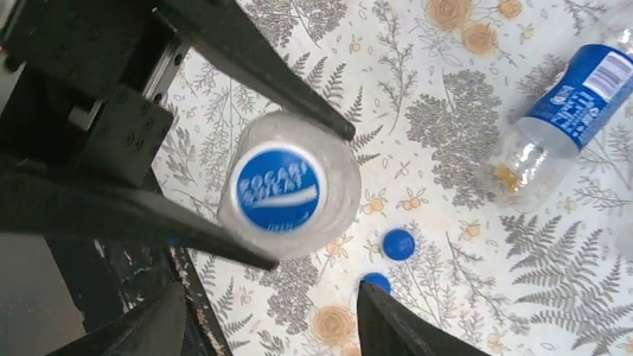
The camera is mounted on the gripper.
> Would choosing the bottle at (531, 156) be an error if the request was for whichever of the bottle at (531, 156) and the blue cap at (397, 241) is further right in the image?
no
> If I tell a helper to swap the bottle at (531, 156) with the blue cap at (397, 241), in which direction would they carry the blue cap at (397, 241) across the image, left or right?
right
